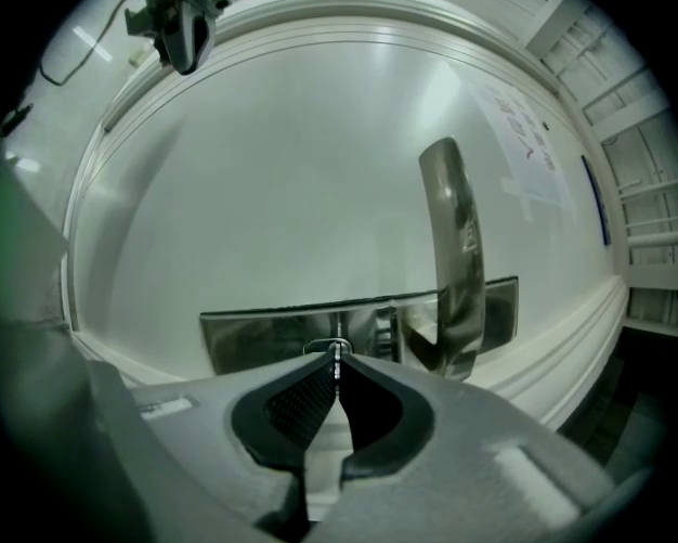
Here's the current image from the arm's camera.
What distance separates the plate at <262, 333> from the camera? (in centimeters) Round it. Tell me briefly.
The depth of the plate at <262, 333> is 13 cm.

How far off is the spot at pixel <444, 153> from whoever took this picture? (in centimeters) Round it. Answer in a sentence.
The spot at pixel <444, 153> is at a depth of 6 cm.

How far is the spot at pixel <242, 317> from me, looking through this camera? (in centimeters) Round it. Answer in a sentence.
By my estimate, the spot at pixel <242, 317> is 13 cm from the camera.

